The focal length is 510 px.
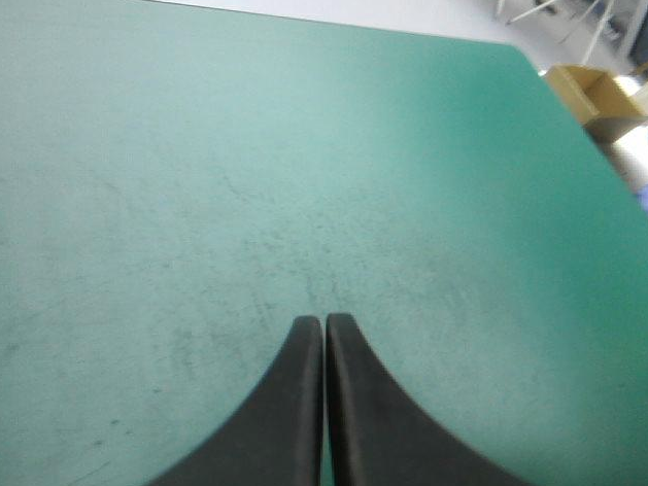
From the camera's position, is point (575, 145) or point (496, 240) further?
point (575, 145)

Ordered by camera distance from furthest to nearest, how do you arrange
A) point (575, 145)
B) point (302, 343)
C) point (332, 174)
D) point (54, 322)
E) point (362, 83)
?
point (575, 145) → point (362, 83) → point (332, 174) → point (54, 322) → point (302, 343)

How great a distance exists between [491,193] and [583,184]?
21.2 centimetres

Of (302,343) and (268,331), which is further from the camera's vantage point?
(268,331)

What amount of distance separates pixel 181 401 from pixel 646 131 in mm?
1724

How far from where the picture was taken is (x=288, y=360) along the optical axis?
3.73 inches

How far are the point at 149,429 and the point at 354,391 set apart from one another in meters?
0.280

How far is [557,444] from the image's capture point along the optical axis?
0.470 m

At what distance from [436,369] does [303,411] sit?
39.8 centimetres

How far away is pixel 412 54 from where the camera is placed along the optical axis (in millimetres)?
754

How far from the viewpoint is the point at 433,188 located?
1.962ft

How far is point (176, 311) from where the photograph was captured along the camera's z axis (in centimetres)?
37.4

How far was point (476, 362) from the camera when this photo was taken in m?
0.479

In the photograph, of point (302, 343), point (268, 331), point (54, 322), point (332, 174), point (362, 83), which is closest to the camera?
point (302, 343)

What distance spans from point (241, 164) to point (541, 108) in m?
0.587

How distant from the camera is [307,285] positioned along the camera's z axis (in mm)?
440

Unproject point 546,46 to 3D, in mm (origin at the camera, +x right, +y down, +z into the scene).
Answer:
(1579, -1398, 3604)

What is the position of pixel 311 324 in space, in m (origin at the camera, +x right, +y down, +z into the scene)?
(-0.003, 0.018, 0.111)

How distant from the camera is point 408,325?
18.37 inches

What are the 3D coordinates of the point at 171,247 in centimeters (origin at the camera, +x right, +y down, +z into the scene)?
(-12.0, 0.4, 40.1)

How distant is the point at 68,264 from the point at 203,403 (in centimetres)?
13.5

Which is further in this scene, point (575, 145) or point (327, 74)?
point (575, 145)

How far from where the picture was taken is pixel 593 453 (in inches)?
19.03
